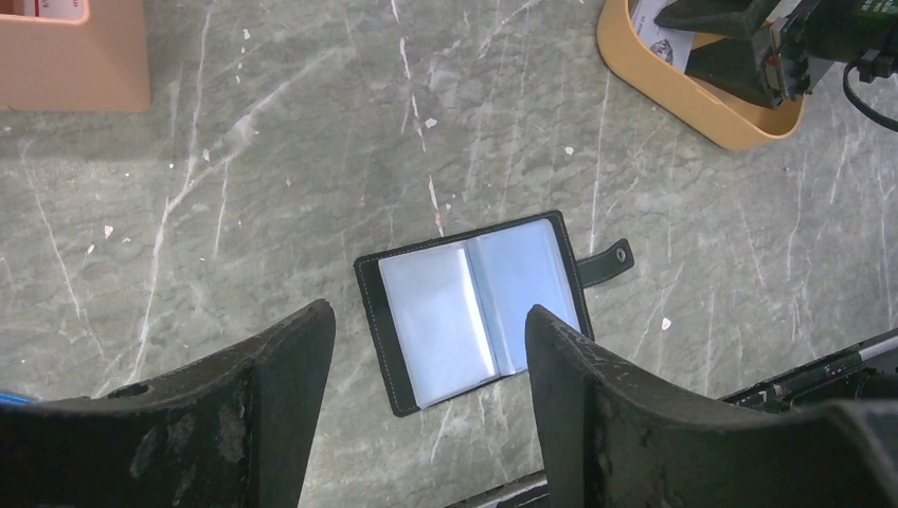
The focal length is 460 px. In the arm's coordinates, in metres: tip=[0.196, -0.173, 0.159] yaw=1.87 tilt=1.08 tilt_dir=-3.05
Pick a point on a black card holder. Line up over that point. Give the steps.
Black card holder: at (588, 272)
Going straight down, the gripper lands at: (354, 317)
Offset right in the picture ≈ 0.172 m
Offset up in the picture ≈ 0.036 m
Picture right, in the arm's axes = (cos(yaw), sin(yaw)) = (cos(1.87), sin(1.87)) = (-0.295, 0.956)
Picture up, in the arm's axes = (-sin(yaw), cos(yaw)) = (-0.956, -0.295)
Move = offset right · picture right + offset up · picture up = 0.172 · (-0.295, 0.956) + 0.036 · (-0.956, -0.295) = (-0.085, 0.154) m
New position = tip + move = (0.196, -0.173) + (-0.085, 0.154) = (0.111, -0.019) m
Distance to move = √((-0.085)² + 0.154²) = 0.176 m
Lined up before the move (within 0.02 m)? 0.176 ≥ 0.02, so no
